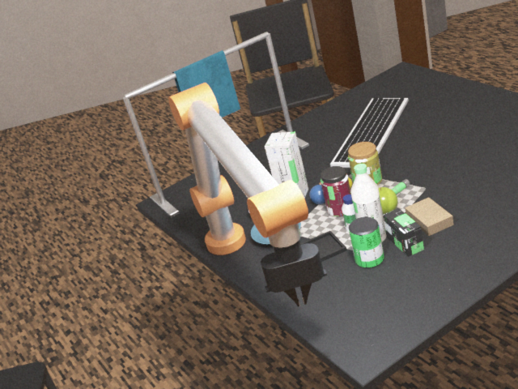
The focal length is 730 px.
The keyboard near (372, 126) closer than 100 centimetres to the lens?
no
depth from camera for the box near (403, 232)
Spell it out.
one hundred eighty centimetres
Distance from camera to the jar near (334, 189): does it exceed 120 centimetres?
yes
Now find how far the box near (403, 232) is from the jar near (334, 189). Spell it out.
twenty-seven centimetres
